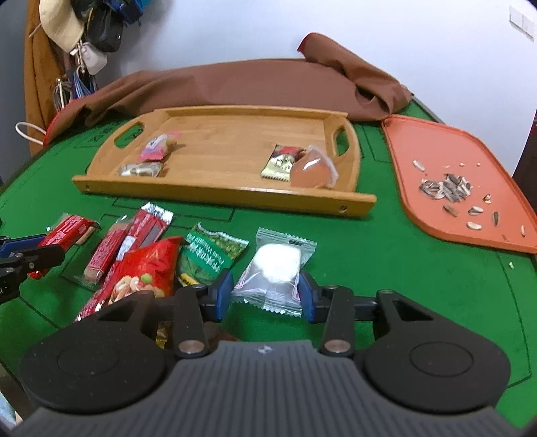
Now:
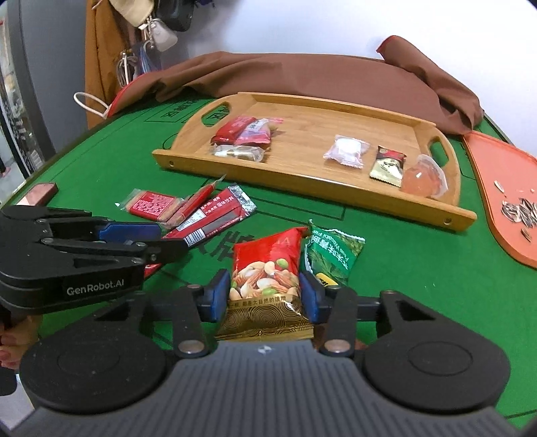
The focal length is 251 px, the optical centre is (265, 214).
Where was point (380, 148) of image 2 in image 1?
[277, 146]
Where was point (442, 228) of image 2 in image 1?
[343, 217]
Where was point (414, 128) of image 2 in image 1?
[324, 121]
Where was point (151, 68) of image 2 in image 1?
[84, 92]
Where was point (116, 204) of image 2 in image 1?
[48, 228]
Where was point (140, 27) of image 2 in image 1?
[71, 52]
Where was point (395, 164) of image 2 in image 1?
[289, 159]
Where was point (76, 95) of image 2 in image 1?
[18, 125]
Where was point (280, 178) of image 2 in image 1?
[172, 189]
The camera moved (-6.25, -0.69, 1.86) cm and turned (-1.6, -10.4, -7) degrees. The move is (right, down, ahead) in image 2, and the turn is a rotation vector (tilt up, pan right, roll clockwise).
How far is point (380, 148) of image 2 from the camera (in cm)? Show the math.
Match in image 1: (277, 146)
Lens distortion: too large to triangulate
Estimated depth ≈ 28.5 cm
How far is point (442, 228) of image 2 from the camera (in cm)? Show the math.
Match in image 1: (343, 217)
Lens distortion: too large to triangulate
Estimated depth ≈ 21.0 cm
